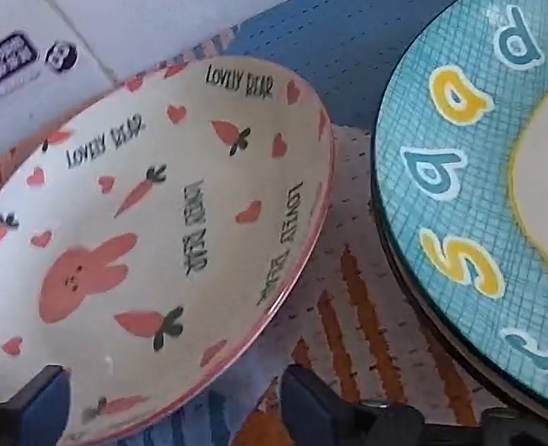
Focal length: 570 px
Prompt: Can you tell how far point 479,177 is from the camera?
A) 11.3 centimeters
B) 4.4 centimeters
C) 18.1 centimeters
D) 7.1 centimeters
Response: C

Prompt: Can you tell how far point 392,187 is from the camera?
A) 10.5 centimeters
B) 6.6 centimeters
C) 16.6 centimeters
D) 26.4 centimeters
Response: C

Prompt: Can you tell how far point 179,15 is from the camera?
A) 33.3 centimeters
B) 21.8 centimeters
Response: A

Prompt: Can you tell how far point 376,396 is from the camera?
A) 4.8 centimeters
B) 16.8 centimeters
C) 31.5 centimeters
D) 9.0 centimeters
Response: B

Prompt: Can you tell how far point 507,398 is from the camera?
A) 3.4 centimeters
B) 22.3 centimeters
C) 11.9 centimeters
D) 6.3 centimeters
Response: C

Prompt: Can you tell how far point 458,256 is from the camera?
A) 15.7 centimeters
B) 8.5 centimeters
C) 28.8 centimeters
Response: A

